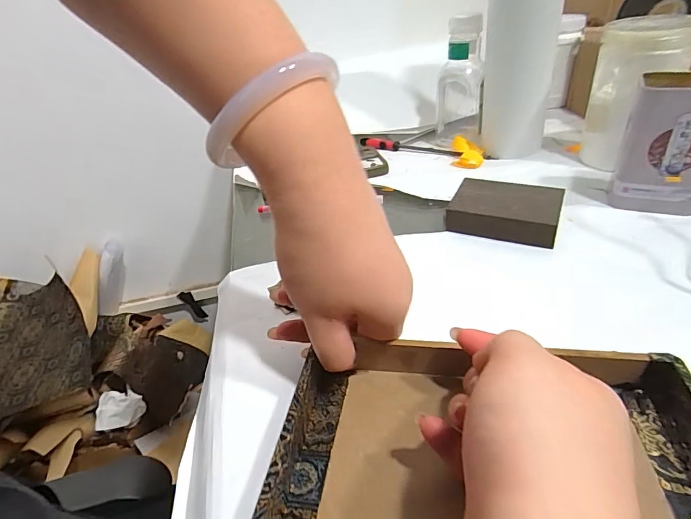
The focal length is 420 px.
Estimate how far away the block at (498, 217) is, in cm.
41.4
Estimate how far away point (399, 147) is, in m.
0.593
